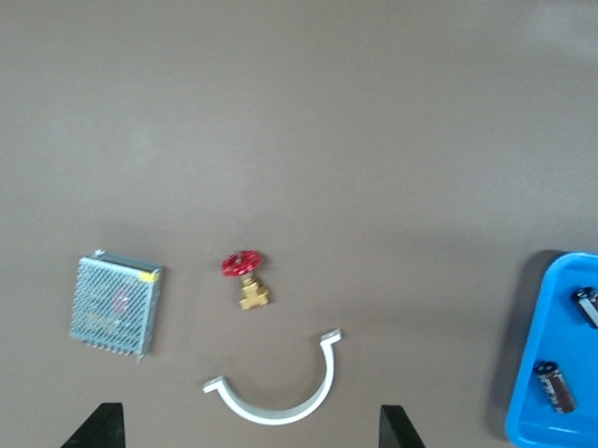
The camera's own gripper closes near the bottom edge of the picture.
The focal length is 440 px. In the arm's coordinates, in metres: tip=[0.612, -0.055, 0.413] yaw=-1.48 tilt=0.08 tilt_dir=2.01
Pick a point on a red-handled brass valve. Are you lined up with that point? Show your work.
Red-handled brass valve: at (242, 264)
Going straight down, the gripper lands at: (295, 275)
Gap right in the picture ≈ -0.064 m
Gap up in the picture ≈ 0.019 m
Picture right, in the arm's axes = (cos(yaw), sin(yaw)) = (cos(-1.48), sin(-1.48)) = (0.091, -0.996)
Picture up, in the arm's axes = (-sin(yaw), cos(yaw)) = (0.996, 0.091)
Move = gap right × picture right + gap up × picture up = -0.064 × (0.091, -0.996) + 0.019 × (0.996, 0.091) = (0.013, 0.065) m
New position = tip + move = (0.612, -0.055) + (0.013, 0.065) = (0.625, 0.010) m
Distance to move = √(0.013² + 0.065²) = 0.066 m
Lined up (within 0.02 m)? 0.066 ≥ 0.02, so no
